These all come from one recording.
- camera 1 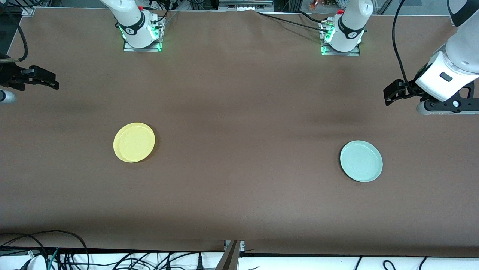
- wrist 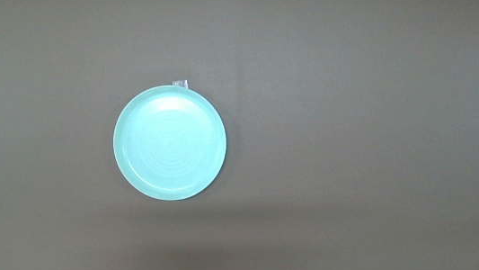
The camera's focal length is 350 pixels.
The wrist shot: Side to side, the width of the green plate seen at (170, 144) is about 19.2cm.
